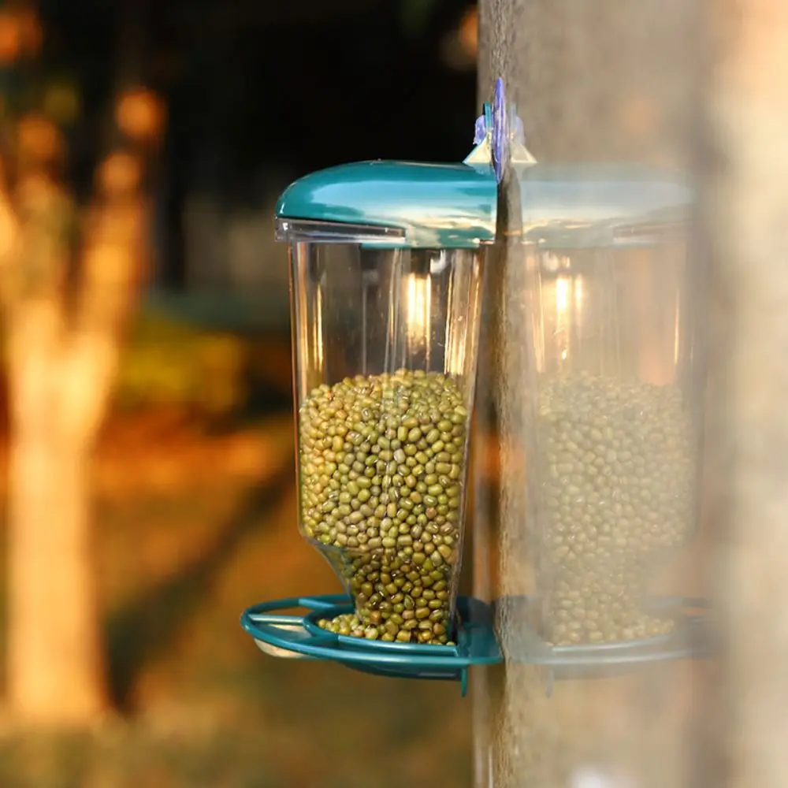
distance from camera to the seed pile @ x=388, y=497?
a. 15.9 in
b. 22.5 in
b
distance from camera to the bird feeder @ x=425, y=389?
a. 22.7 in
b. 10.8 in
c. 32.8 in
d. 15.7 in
a
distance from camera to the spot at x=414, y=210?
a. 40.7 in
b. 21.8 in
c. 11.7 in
b
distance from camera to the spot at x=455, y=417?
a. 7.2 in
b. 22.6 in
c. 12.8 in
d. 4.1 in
b
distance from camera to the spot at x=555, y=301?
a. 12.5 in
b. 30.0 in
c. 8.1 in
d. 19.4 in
d
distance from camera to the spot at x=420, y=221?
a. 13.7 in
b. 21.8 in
b
